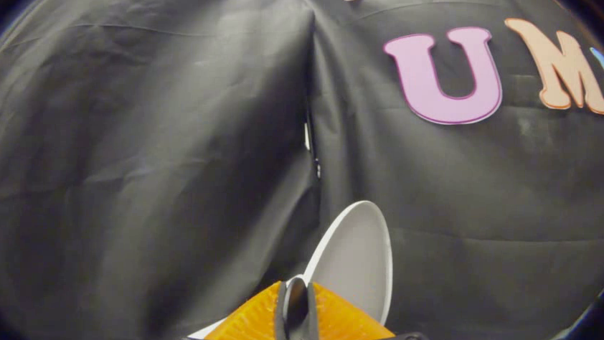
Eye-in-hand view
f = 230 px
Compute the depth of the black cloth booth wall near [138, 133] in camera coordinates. ~351mm
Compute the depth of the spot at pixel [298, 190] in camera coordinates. ~518mm
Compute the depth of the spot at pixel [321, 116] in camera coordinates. ~610mm
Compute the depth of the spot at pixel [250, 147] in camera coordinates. ~461mm
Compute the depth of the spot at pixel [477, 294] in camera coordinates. ~414mm
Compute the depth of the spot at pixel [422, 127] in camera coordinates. ~523mm
